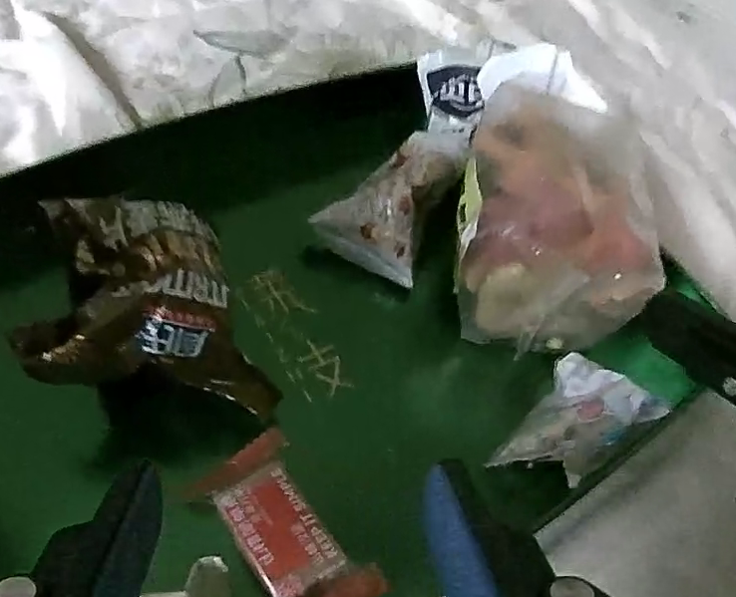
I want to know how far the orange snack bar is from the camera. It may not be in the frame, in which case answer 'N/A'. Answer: Around 16.3 cm.
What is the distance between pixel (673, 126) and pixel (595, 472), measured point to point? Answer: Somewhere around 29.5 cm.
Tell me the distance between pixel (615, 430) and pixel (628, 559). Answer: Estimated: 4.7 cm.
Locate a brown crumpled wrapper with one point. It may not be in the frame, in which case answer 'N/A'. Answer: (147, 312)
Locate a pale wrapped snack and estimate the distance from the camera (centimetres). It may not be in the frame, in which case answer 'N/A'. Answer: (585, 412), 19.2 cm
